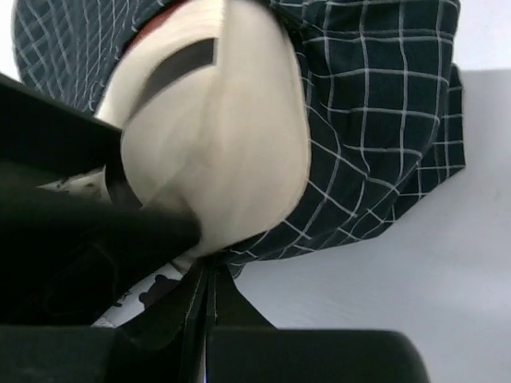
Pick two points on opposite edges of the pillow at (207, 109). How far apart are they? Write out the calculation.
Actual size ~ 8.9 cm
Edges: (165, 21), (265, 230)
Size in the image = sqrt((265 - 165)**2 + (230 - 21)**2) = 232 px
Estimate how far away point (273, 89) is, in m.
0.128
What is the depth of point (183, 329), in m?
0.076
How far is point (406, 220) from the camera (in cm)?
23.8
